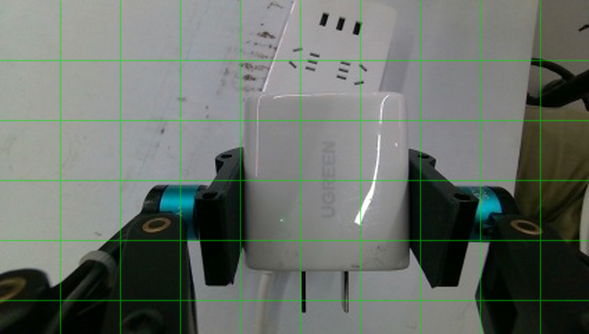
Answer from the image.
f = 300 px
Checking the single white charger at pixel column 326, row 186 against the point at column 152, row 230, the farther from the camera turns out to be the single white charger at pixel column 326, row 186.
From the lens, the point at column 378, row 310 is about 9 inches away.
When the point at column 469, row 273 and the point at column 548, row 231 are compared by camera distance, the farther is the point at column 469, row 273.
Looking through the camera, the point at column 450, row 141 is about 10 inches away.
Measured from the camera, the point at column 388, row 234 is 4 inches away.
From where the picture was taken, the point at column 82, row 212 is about 9 inches away.
